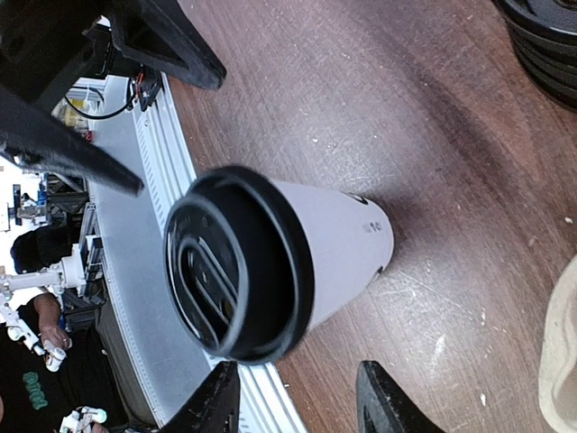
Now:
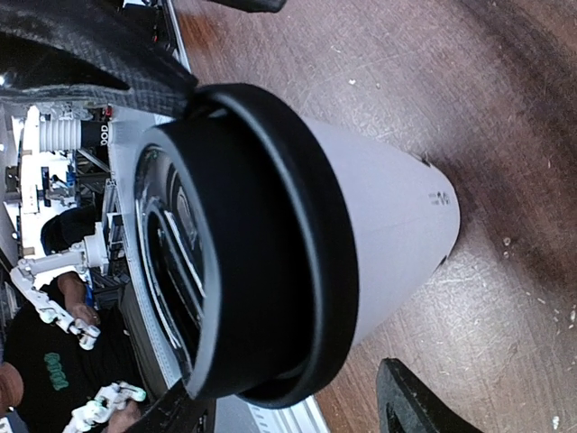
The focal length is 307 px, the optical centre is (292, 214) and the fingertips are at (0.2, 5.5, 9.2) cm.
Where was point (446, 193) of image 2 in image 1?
[379, 223]
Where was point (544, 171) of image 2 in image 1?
[455, 212]
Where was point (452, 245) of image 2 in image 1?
[386, 264]
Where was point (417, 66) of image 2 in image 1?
[365, 131]
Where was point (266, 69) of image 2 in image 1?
[245, 121]
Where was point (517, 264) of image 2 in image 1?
[436, 278]
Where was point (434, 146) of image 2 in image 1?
[375, 193]
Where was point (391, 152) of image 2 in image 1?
[340, 199]
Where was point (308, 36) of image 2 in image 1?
[281, 98]
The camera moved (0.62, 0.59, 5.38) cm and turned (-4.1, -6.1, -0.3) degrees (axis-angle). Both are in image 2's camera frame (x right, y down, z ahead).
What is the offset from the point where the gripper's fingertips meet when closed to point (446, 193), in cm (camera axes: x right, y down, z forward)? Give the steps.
Same point in image 1: (379, 223)
Lens distortion: too large to triangulate
Depth ~ 11.6 cm
Right of the camera ~ 6.4 cm
Down from the camera ~ -0.9 cm
Offset = (right, down, depth) - fingertips = (6.4, -0.9, 11.6) - (0.2, 5.5, 9.2) = (6.2, -6.4, 2.4) cm
Is that point where the fingertips would close? no
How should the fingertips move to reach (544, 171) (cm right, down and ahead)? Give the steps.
Same point in image 1: (455, 212)
Lens distortion: too large to triangulate
Depth ~ 9.9 cm
Right of the camera ~ 10.6 cm
Down from the camera ~ -1.8 cm
Offset = (right, down, depth) - fingertips = (10.6, -1.8, 9.9) - (0.2, 5.5, 9.2) = (10.4, -7.3, 0.7) cm
Is that point where the fingertips would close? no
